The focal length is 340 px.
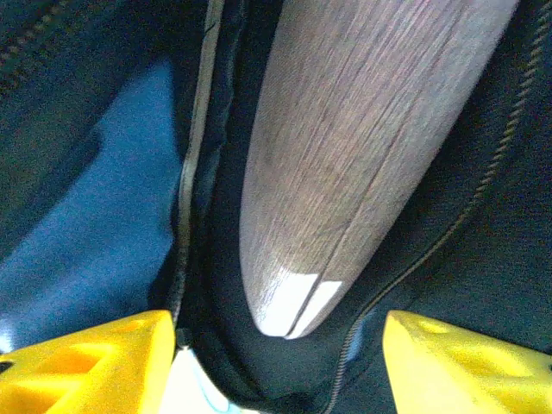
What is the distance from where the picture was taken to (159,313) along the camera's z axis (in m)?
0.087

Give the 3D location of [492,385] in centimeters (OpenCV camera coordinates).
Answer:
(3.7, 3.1, 5.8)

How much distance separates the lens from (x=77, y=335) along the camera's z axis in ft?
0.245

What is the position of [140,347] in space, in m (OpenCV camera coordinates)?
(-0.029, 0.031, 0.073)

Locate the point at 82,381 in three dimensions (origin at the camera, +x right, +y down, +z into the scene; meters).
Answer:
(-0.033, 0.030, 0.058)

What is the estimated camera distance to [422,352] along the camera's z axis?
71mm

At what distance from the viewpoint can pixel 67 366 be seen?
0.071 metres

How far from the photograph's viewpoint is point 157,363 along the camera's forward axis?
0.083 m

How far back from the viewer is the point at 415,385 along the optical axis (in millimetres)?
74

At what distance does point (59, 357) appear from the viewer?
69 mm

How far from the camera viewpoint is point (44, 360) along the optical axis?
6.5 centimetres

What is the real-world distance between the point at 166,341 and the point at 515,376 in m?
0.077

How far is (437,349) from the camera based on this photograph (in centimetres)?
6.9
